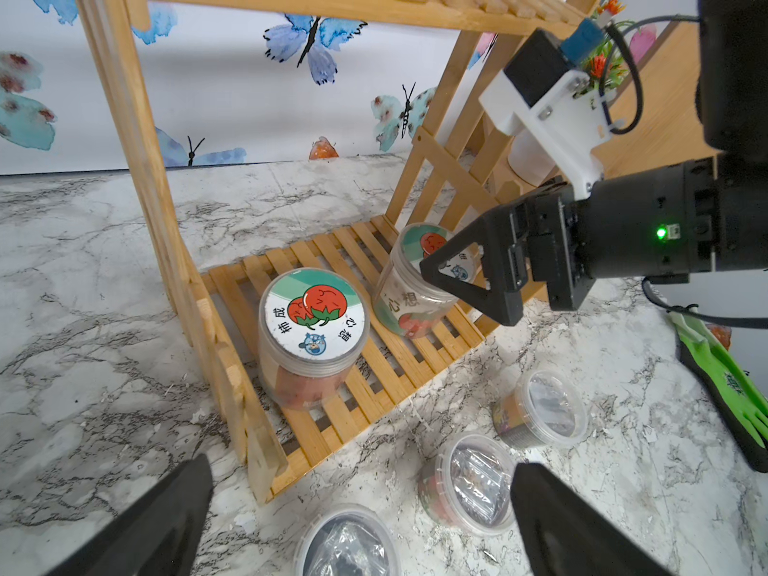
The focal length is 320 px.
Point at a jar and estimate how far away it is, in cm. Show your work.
Position in the image: (312, 308)
Endpoints: (258, 339), (367, 337)
Span in pixels = √((367 - 258)² + (339 - 337)²) = 109 px
Real span ≈ 7.7 cm
Depth = focal length × real span / span in pixels = 320 × 7.7 / 109 = 22.6 cm
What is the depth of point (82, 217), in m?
0.349
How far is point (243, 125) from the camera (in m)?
0.447
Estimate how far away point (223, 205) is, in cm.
41.5
